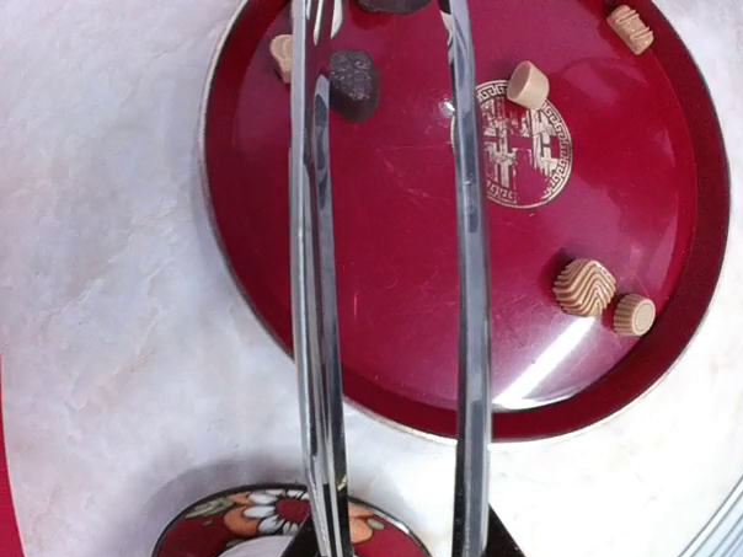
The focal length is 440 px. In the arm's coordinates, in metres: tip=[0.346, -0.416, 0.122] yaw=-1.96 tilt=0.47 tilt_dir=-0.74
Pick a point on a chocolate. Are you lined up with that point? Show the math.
Chocolate: pixel (353, 70)
Going straight down, the gripper lands at: (363, 414)
Gap right in the picture ≈ -0.003 m
Gap up in the picture ≈ 0.151 m
Picture right, in the arm's axes = (cos(yaw), sin(yaw)) = (cos(-1.96), sin(-1.96)) = (-0.379, -0.925)
Picture up, in the arm's axes = (-sin(yaw), cos(yaw)) = (0.925, -0.379)
Move = gap right × picture right + gap up × picture up = -0.003 × (-0.379, -0.925) + 0.151 × (0.925, -0.379) = (0.141, -0.054) m
Target = tip + move = (0.346, -0.416) + (0.141, -0.054) = (0.487, -0.470) m
Distance to move = √(0.141² + (-0.054)²) = 0.151 m
Lined up (within 0.02 m)? 0.151 ≥ 0.02, so no
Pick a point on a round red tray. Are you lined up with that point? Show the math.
Round red tray: pixel (610, 175)
Going straight down, the gripper lands at: (363, 414)
Gap right in the picture ≈ 0.144 m
Gap up in the picture ≈ 0.115 m
Picture right, in the arm's axes = (cos(yaw), sin(yaw)) = (cos(-1.96), sin(-1.96)) = (-0.379, -0.925)
Picture up, in the arm's axes = (-sin(yaw), cos(yaw)) = (0.925, -0.379)
Move = gap right × picture right + gap up × picture up = 0.144 × (-0.379, -0.925) + 0.115 × (0.925, -0.379) = (0.052, -0.177) m
Target = tip + move = (0.346, -0.416) + (0.052, -0.177) = (0.398, -0.593) m
Distance to move = √(0.052² + (-0.177)²) = 0.184 m
Lined up (within 0.02 m)? 0.184 ≥ 0.02, so no
